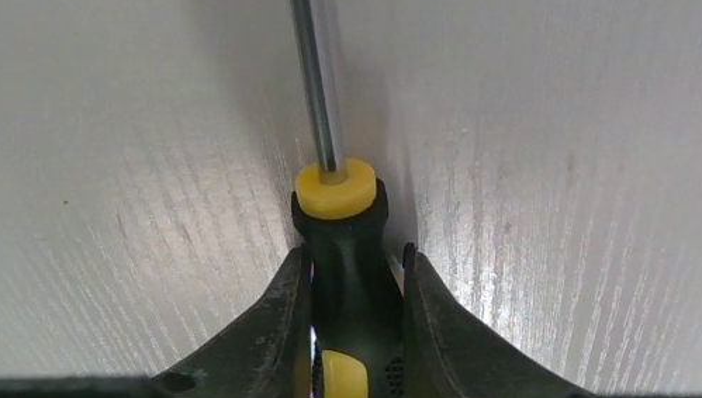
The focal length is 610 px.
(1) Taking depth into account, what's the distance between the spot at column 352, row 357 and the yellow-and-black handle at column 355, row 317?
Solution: 0.4 inches.
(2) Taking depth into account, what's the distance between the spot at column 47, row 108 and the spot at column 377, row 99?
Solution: 2.7 inches.
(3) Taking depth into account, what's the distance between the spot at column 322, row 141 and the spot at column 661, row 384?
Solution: 5.6 inches.
